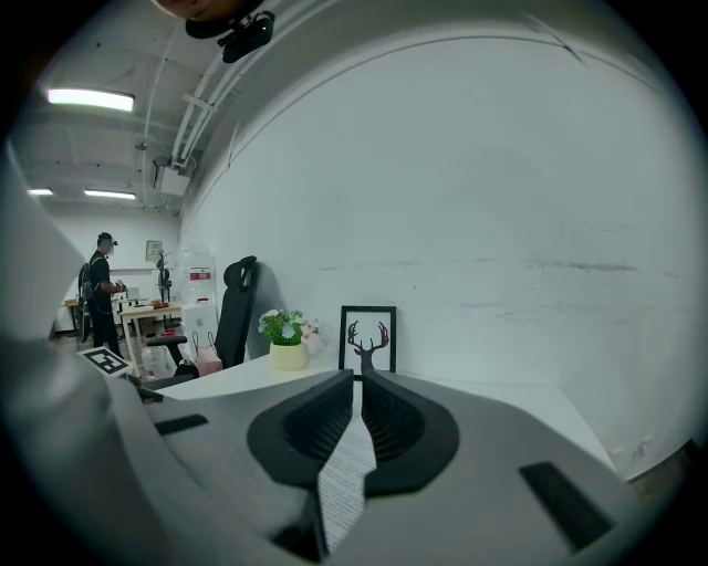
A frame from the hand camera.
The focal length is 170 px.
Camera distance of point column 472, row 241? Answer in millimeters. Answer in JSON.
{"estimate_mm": 347}
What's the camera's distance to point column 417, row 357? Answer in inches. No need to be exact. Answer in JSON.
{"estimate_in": 16}
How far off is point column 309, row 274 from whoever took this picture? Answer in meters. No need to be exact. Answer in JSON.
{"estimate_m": 0.61}
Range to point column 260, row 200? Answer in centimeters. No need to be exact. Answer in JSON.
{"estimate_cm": 80}
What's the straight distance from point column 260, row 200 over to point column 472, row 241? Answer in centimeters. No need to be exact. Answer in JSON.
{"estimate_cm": 100}
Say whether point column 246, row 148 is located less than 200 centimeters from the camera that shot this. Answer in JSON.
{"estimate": true}
